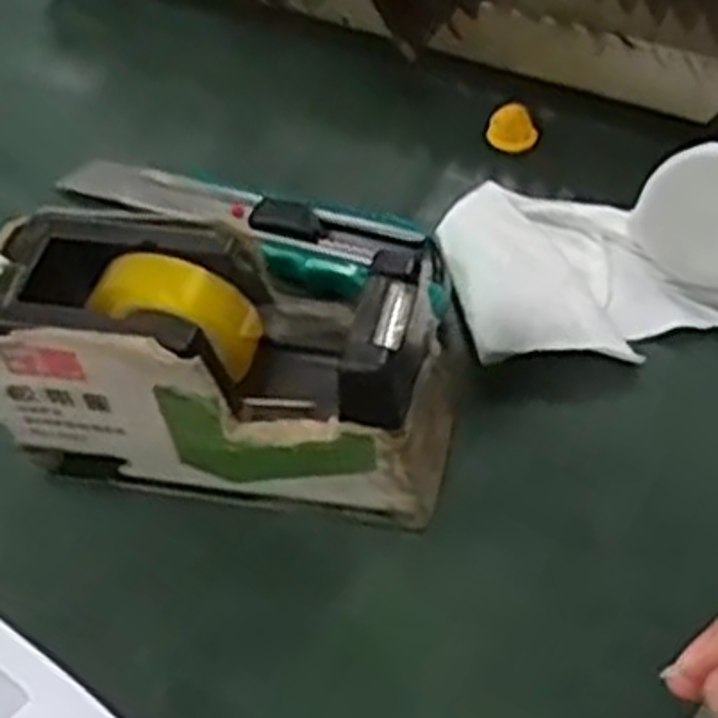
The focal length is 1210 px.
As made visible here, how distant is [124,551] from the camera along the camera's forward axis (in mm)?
394

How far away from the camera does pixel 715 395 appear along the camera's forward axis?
41.5cm

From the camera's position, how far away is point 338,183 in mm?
501

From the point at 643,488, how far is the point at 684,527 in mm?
19

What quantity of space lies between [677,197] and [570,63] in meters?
0.091

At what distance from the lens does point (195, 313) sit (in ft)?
1.188

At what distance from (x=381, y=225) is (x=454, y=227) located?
32 millimetres

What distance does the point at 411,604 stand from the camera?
0.374 m

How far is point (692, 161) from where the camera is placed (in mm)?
422

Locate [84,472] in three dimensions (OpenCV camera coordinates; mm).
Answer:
(-89, 37, 410)

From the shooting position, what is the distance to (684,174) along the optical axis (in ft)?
1.394

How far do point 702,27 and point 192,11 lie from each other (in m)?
0.235

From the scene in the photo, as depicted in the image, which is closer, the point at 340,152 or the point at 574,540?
the point at 574,540

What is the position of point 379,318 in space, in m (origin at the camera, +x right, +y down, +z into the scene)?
(0.006, -0.012, 0.353)

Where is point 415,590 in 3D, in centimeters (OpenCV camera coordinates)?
(1.8, 7.2, 37.7)

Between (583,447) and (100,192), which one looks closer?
(583,447)

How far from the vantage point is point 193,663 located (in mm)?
368

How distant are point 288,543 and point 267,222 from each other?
13.2cm

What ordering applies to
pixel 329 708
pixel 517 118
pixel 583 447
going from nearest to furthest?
1. pixel 329 708
2. pixel 583 447
3. pixel 517 118

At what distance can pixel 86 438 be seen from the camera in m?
0.395

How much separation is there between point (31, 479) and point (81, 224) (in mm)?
89

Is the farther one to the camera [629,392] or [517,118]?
[517,118]

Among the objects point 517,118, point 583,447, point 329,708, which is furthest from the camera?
point 517,118
